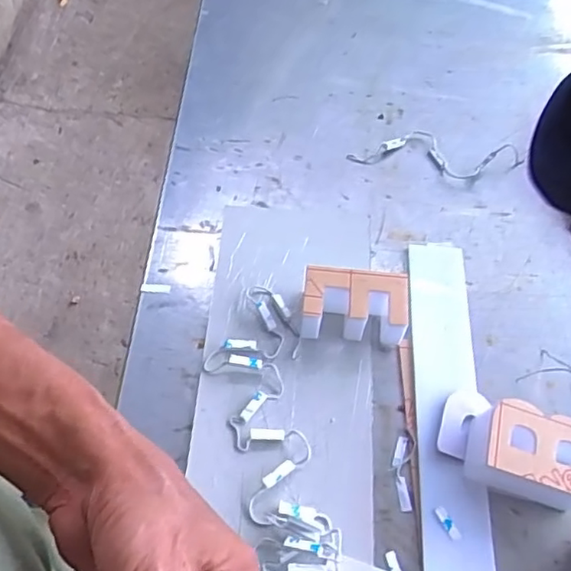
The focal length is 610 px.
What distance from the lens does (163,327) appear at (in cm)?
51.4

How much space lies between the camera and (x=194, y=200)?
58.8 cm

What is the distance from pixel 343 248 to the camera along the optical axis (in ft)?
1.831

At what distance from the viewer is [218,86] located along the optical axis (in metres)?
0.664

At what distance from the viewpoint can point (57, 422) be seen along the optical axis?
27.4 centimetres

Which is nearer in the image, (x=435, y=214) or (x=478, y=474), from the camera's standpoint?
(x=478, y=474)

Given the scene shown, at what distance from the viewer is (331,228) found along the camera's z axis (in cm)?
56.9

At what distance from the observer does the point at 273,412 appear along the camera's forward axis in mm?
476

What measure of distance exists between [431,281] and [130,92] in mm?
1435

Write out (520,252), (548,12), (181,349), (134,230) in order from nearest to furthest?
(181,349) < (520,252) < (548,12) < (134,230)

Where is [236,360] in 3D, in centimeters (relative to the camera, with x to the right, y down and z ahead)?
(-3.9, 6.0, 48.5)

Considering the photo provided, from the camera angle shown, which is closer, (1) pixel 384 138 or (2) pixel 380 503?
(2) pixel 380 503

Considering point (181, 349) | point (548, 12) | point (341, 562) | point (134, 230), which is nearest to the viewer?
point (341, 562)

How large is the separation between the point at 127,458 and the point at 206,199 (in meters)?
0.357

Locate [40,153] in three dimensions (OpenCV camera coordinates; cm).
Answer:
(-64.9, -35.0, 161.2)

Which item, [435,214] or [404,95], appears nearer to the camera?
[435,214]

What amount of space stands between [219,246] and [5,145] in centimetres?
129.6

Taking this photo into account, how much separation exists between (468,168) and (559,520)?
1.108ft

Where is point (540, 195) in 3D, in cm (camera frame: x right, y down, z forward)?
(25.5, -9.0, 60.7)

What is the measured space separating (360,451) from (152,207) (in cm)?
116.9

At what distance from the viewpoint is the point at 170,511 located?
0.258 metres

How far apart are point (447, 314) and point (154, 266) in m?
0.261

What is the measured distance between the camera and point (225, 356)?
1.615ft
